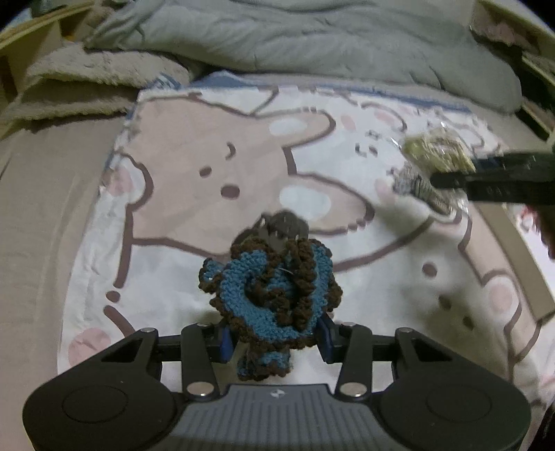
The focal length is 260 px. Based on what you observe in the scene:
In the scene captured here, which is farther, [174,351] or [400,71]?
[400,71]

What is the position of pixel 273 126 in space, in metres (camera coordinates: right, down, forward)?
(-0.006, -0.210, 0.395)

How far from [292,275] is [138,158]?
0.994 ft

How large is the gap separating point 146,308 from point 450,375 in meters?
0.231

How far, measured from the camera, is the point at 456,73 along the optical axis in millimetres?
640

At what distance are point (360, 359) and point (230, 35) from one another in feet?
2.200

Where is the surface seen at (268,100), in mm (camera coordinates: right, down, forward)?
(-17, -291, 431)

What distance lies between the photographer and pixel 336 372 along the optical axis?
0.687 feet

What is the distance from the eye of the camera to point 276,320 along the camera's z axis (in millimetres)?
120

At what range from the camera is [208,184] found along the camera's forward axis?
0.317 m

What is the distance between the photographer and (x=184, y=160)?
1.091 feet

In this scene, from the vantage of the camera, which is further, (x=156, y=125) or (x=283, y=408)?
(x=156, y=125)

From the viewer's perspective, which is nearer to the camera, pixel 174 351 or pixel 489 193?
pixel 174 351

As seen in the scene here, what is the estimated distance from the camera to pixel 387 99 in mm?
509

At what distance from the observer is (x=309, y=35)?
53.9 centimetres

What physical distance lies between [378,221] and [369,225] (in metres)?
0.015

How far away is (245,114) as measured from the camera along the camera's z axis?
1.338ft

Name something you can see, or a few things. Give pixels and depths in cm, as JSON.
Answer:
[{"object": "cartoon blanket", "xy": [173, 180], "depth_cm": 31.1}]
